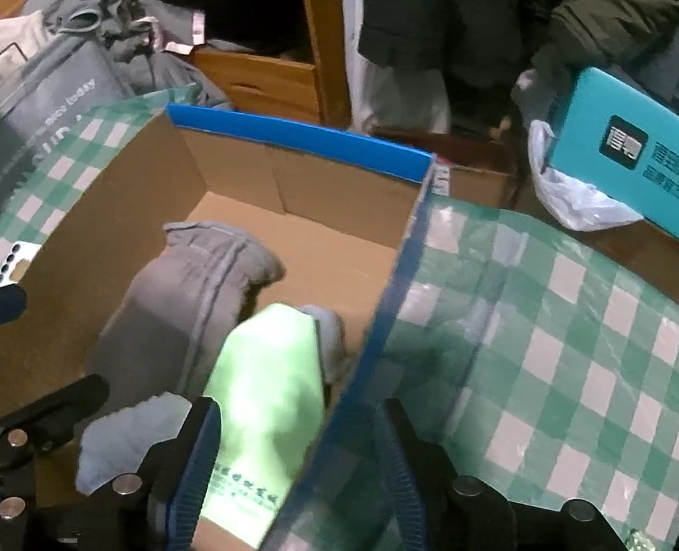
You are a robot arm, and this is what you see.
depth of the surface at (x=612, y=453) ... 0.236 m.
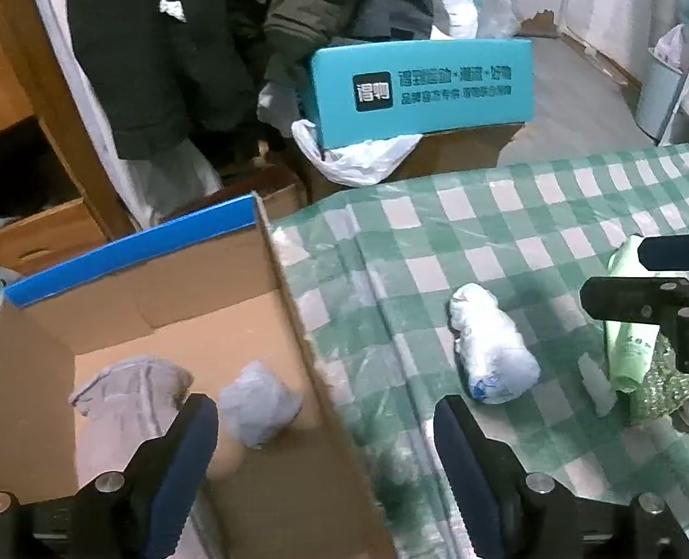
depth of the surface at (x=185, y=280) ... 0.310 m.
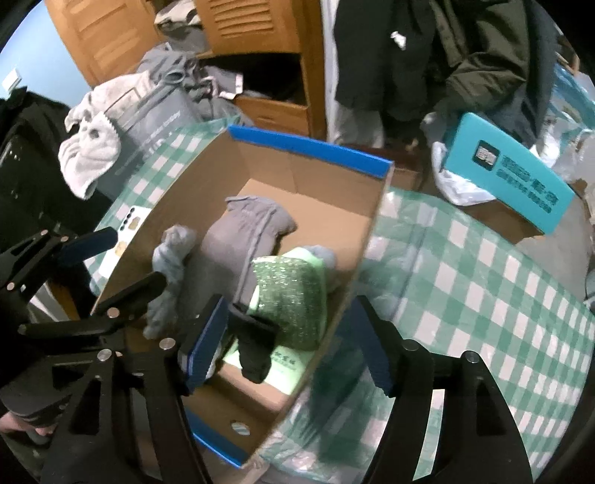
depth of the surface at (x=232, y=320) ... 0.220 m.
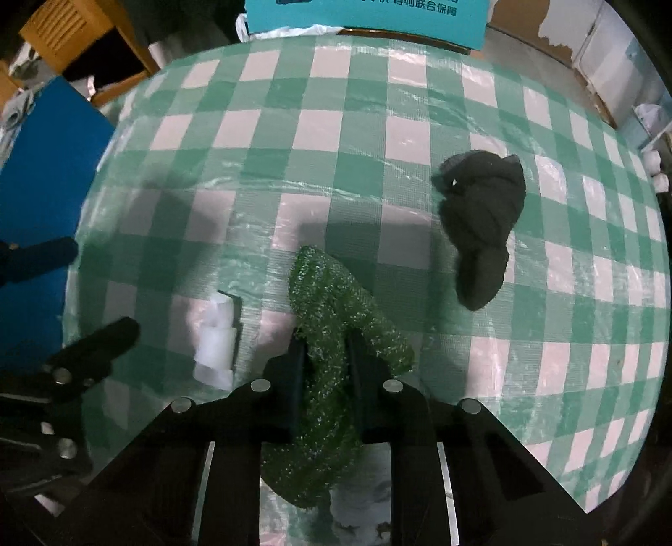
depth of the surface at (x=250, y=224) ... 0.147 m.
